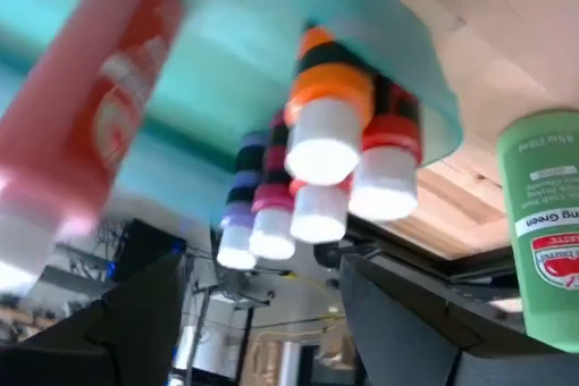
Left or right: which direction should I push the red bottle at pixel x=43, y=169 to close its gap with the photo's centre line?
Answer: Right
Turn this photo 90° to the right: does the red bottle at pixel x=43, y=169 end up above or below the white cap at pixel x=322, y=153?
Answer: Above
